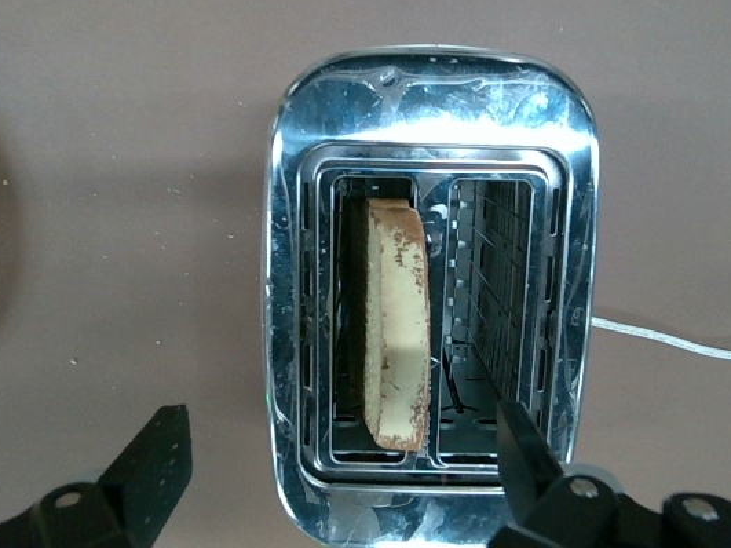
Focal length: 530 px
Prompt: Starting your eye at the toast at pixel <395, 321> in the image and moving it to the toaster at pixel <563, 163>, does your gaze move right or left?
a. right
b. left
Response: a

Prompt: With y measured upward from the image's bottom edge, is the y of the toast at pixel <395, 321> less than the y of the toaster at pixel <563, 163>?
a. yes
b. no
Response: a

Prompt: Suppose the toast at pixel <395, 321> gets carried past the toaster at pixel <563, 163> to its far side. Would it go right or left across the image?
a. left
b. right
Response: b

